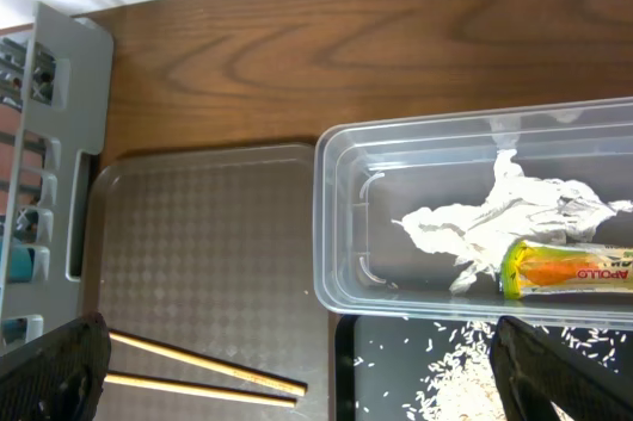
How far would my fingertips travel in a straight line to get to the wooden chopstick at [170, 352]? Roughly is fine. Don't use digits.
thirty-six centimetres
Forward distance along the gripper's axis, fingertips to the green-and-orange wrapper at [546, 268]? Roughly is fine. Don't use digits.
seventeen centimetres
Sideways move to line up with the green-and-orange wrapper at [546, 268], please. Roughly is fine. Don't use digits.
right: nineteen centimetres
